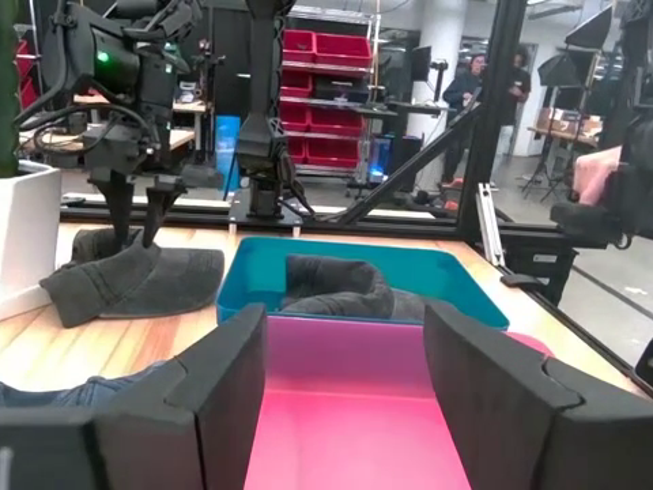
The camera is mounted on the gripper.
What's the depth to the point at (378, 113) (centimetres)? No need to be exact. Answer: Depth: 344 centimetres.
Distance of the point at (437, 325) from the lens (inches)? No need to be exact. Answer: Looks like 4 inches.
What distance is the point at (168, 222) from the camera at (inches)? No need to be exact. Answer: 30 inches from the camera.
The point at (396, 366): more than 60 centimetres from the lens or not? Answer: Nope.
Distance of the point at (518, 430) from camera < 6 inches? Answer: Yep.
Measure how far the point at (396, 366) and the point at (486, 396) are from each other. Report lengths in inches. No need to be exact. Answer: Close to 13 inches.
